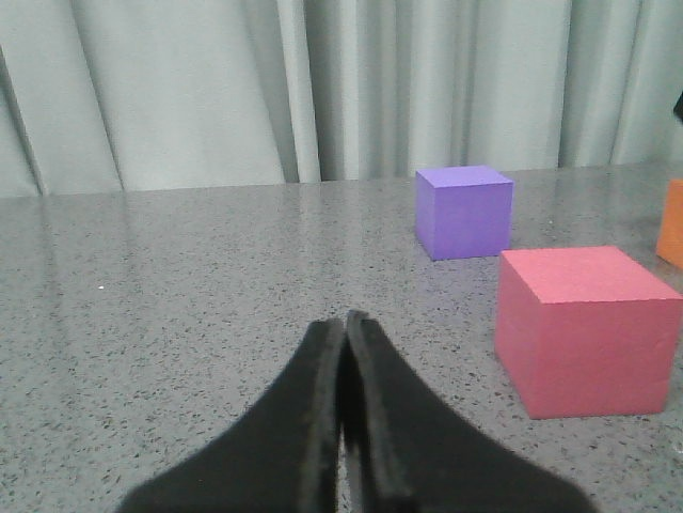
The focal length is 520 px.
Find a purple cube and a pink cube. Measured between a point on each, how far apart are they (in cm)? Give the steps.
Purple cube: at (463, 203), depth ≈ 39.7 cm
Pink cube: at (587, 323), depth ≈ 22.2 cm
Gap across the image ≈ 6.1 cm
Depth gap = 39.7 − 22.2 = 17.5 cm
Distance = √(gap across the image² + depth gap²) = √(6.1² + 17.5²) = 18.5 cm
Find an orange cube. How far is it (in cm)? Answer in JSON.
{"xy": [667, 239], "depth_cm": 39.1}
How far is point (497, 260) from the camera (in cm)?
40.6
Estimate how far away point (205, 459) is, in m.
0.07
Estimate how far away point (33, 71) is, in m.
0.58
